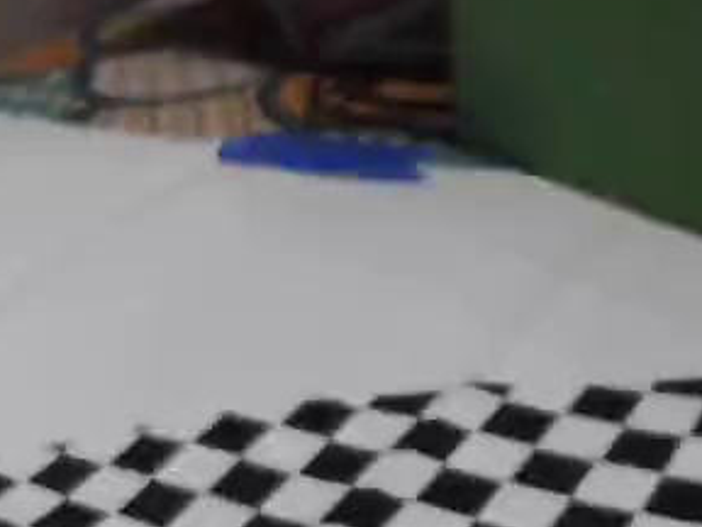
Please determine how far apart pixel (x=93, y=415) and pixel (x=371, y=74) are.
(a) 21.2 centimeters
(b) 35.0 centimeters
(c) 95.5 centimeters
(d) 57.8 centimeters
b
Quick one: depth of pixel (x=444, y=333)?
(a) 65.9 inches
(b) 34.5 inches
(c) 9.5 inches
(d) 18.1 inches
d
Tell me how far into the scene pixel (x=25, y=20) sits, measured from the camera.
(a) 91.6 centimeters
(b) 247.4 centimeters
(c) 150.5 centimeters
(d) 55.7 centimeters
c
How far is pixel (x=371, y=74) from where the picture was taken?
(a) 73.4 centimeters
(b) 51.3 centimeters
a
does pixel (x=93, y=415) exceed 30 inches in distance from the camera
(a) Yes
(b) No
b
